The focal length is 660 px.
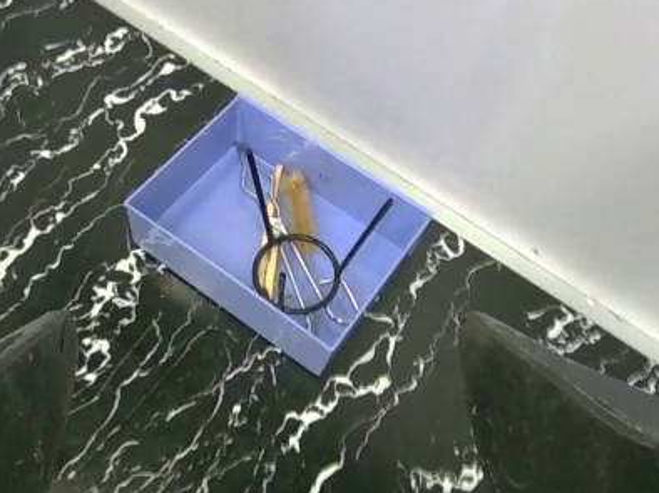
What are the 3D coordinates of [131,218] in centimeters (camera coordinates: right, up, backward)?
(-18.4, 2.6, -59.3)

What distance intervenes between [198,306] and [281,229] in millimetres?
111

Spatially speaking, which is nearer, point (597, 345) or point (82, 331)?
point (82, 331)

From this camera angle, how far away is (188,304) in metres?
0.607

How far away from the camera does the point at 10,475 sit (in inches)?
4.23

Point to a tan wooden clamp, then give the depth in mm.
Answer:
[296,201], 655 mm

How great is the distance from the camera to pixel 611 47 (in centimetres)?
48.7

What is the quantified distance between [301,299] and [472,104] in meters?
0.235

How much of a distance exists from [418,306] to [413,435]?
0.124 metres

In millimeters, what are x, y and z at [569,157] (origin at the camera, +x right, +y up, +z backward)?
(205, 76, -579)

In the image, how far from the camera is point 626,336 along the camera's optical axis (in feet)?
2.165

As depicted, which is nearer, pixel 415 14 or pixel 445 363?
pixel 415 14

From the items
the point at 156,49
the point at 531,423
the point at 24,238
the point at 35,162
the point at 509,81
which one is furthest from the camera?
the point at 156,49

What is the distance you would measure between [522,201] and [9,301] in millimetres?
494

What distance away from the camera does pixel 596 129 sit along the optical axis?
543mm

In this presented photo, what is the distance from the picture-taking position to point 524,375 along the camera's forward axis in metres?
0.112

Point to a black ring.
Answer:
[300,278]

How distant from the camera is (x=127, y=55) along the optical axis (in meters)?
0.744

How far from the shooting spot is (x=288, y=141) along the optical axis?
644mm

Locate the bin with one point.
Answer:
(198,206)
